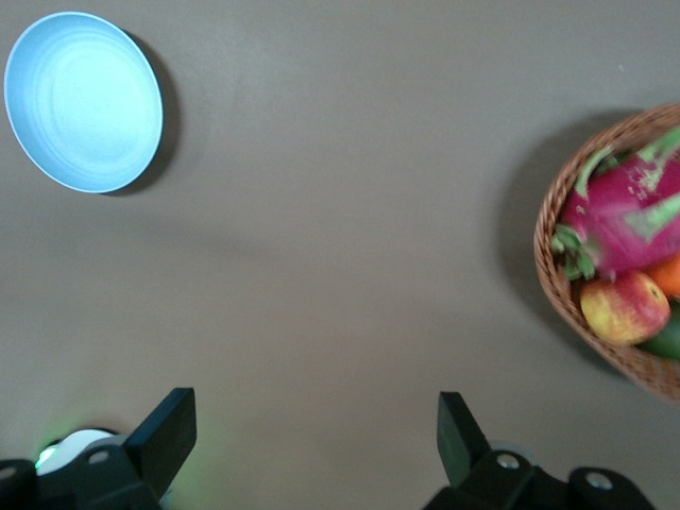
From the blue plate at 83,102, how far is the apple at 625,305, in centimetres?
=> 63.2 centimetres
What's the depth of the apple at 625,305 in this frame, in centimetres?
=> 38.4 centimetres, roughly.
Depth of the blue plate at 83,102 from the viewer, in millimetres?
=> The blue plate at 83,102 sits about 491 millimetres away.
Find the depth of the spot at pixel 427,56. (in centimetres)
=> 43.7 centimetres from the camera.
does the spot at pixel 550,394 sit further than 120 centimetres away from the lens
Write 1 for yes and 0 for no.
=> 0
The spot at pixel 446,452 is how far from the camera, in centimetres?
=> Its depth is about 13.8 centimetres.
